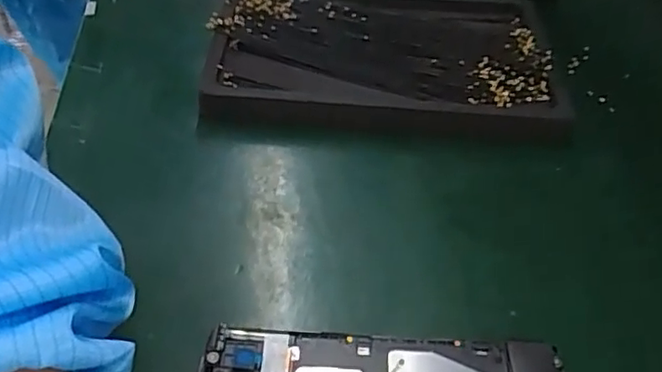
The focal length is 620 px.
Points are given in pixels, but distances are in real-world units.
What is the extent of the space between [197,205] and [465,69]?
207mm

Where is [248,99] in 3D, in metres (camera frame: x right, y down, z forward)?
(-0.053, -0.056, 0.394)

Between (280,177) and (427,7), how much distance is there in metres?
0.21

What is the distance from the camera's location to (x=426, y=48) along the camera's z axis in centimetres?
44.4

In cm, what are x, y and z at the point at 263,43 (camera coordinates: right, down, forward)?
(-4.9, -10.4, 44.7)

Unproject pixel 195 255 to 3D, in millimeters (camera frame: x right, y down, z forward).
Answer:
(-70, 35, 324)

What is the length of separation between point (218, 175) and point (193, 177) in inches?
0.56

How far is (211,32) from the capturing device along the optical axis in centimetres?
44.6

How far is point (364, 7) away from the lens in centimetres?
47.5

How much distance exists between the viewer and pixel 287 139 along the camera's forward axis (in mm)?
395

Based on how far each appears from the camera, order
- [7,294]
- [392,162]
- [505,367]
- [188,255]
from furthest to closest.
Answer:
[392,162]
[188,255]
[505,367]
[7,294]

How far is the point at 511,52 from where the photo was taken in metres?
0.43

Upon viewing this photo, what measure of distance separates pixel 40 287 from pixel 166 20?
1.049ft

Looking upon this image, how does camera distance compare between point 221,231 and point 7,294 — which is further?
point 221,231

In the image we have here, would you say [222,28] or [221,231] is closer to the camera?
[221,231]

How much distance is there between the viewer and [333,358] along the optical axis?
10.48 inches

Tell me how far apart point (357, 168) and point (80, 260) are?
0.648ft

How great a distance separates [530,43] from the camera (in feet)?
1.44

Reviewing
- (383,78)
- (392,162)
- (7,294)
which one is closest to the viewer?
(7,294)

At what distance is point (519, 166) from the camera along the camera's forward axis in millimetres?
378

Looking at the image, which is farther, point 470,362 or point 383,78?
point 383,78

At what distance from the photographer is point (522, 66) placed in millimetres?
426

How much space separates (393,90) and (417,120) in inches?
1.38
